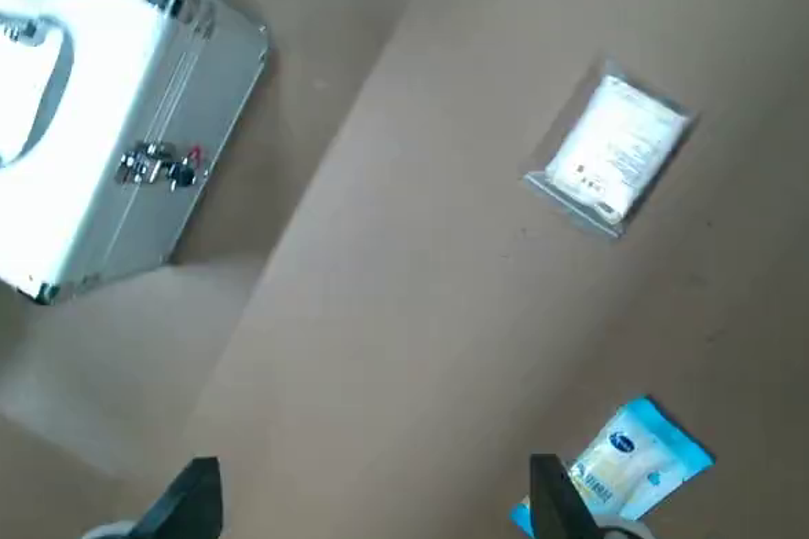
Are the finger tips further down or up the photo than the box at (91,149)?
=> down
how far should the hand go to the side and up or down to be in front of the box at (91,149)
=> left by 8.0 in, up by 4.5 in
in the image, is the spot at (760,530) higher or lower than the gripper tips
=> lower
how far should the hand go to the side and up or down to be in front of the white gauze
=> right by 6.7 in, up by 4.8 in
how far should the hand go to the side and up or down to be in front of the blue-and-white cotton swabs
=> right by 8.2 in, down by 6.5 in
